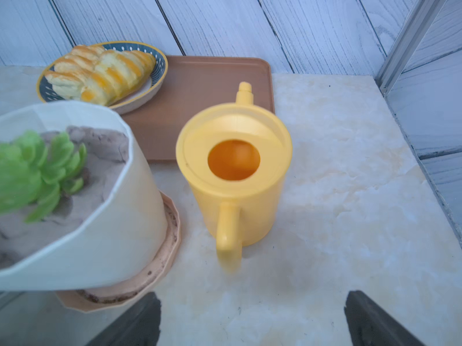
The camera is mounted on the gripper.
How much lateral travel brings the tool tip in line with the green succulent near (33, 174)? Roughly is fine.
left 14 centimetres
How much reach is still needed along the approach axis to get level with the green succulent near (33, 174)? Roughly is fine.
5 centimetres
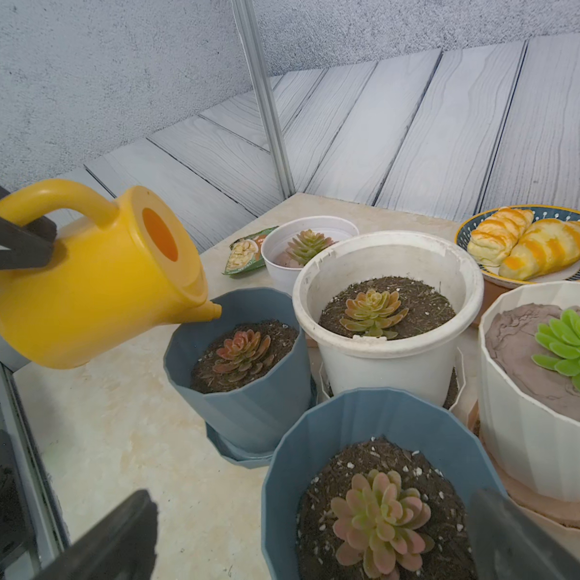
How much lateral travel brings the tool tip in line with the succulent near (242, 352)? Roughly is fine.
left 7 centimetres
How much reach is still needed along the approach axis to get level with the succulent near (242, 352)? Roughly is fine.
20 centimetres
